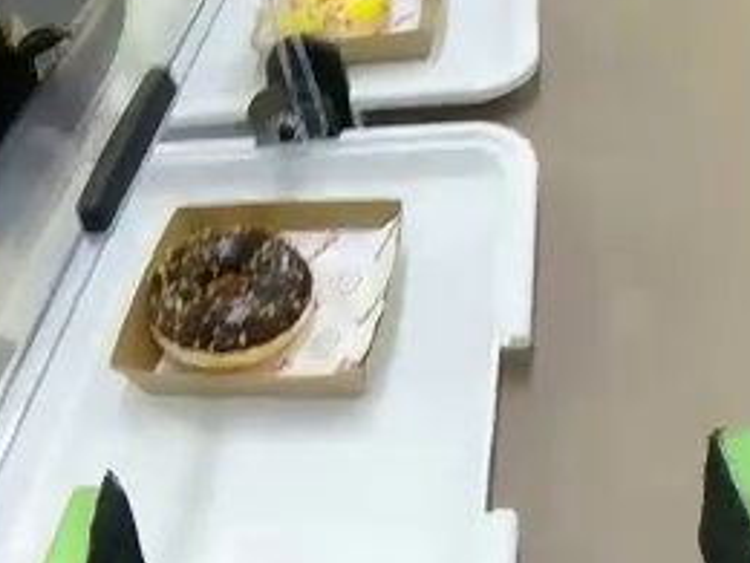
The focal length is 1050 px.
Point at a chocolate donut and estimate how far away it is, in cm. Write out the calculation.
Pixel: (232, 293)
Edges: (148, 298), (312, 298)
Size in the image = 312 - 148 = 164 px
True size ≈ 9.1 cm
Distance = focal length * true size / size in the image = 1050 * 9.1 / 164 = 58.3 cm
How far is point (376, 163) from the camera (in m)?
0.65
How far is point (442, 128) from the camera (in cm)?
65.5
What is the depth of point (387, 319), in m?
0.56
